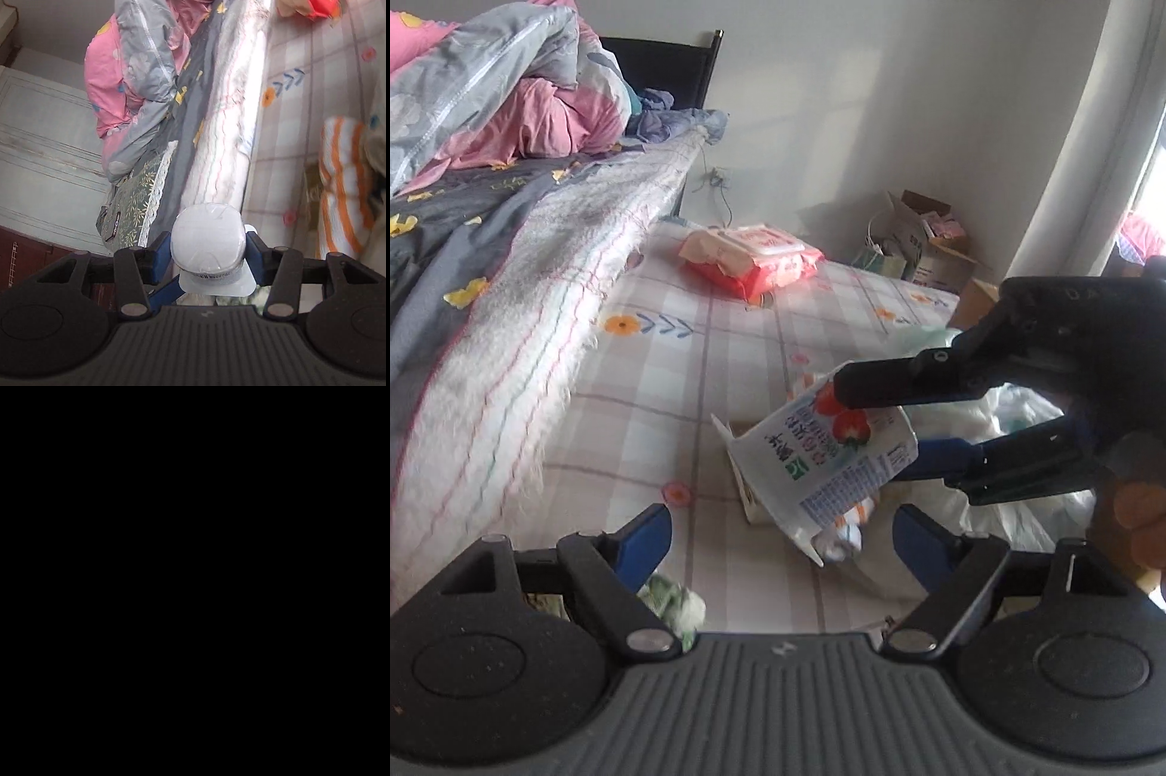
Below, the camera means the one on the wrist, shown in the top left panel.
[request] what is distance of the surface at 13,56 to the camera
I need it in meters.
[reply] That's 2.506 m.
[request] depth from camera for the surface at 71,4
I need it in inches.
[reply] 73.4 in.
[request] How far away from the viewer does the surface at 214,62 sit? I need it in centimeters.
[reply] 54.3 cm or so.
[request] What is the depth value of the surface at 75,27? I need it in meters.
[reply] It's roughly 2.260 m from the lens.
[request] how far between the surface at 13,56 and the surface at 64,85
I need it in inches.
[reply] I'd say 55.1 in.
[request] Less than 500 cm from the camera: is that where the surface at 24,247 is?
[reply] yes
